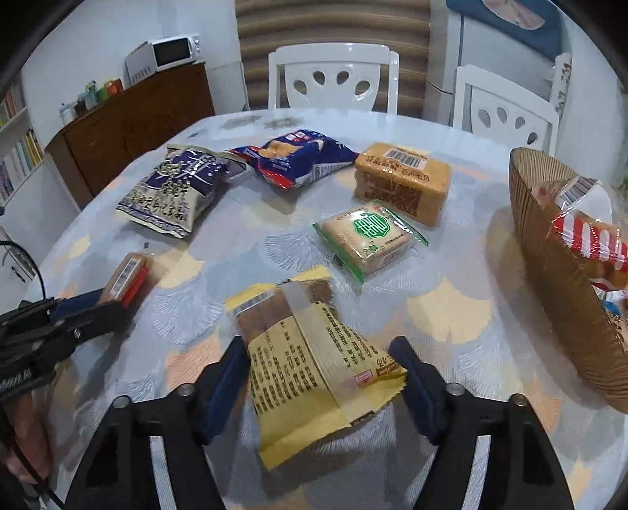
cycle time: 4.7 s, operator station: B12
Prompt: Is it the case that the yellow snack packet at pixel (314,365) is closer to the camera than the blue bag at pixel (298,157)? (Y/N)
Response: Y

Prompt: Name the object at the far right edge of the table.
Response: It is a brown woven-looking basket with packaged items in it.

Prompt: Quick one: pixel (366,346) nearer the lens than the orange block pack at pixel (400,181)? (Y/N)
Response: Y

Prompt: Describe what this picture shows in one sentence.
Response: Several packaged snacks lie on a table with a patterned cloth, with a brown basket at the right, white chairs behind, and dark gripper jaws in the foreground.

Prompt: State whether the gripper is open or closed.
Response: The gripper is open.

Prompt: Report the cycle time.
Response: The cycle time is 4.7 s.

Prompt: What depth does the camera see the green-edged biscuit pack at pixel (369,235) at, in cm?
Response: 14.1 centimeters

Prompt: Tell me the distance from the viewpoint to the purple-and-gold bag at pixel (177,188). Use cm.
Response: 16.8 centimeters

